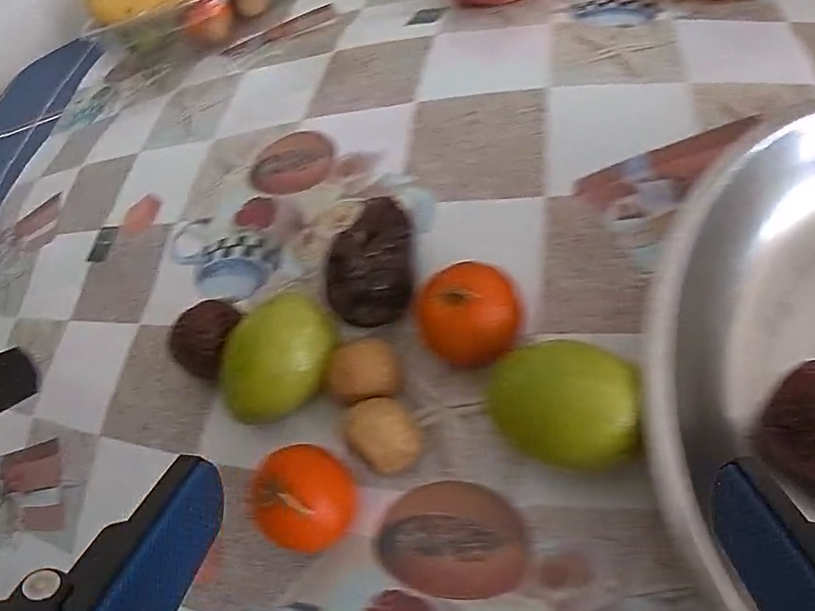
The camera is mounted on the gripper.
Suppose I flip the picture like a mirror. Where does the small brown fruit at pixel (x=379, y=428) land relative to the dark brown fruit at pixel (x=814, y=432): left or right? right
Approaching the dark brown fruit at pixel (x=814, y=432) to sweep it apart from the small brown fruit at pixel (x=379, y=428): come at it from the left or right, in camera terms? left
